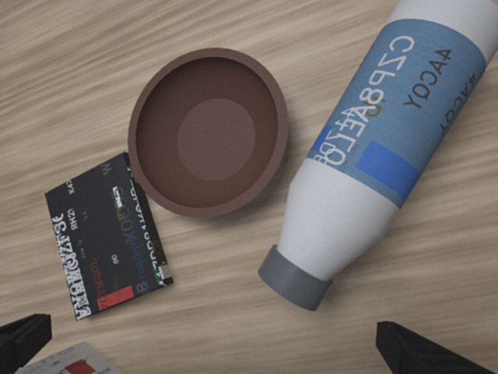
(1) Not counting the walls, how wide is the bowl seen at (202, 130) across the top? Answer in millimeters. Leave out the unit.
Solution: 76
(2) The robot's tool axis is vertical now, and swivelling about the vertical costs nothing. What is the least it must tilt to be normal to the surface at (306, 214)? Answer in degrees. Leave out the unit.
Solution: 28
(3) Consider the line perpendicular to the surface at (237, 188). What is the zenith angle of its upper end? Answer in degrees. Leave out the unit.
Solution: 43
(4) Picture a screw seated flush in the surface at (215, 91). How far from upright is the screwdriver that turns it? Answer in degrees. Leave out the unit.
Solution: 33
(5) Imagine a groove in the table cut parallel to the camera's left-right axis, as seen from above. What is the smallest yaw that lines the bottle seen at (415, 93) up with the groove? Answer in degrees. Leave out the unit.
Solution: 58
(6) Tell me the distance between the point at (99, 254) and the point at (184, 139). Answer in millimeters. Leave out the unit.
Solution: 80
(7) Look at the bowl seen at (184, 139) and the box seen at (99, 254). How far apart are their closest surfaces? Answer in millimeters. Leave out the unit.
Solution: 14
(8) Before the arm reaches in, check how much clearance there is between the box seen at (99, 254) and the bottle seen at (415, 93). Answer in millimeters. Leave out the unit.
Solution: 56
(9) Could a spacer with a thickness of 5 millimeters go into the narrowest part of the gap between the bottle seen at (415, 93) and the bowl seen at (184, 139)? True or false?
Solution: true
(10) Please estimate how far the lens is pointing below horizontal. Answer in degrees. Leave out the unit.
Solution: 72
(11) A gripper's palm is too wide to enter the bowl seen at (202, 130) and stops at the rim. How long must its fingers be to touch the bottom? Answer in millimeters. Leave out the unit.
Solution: 16
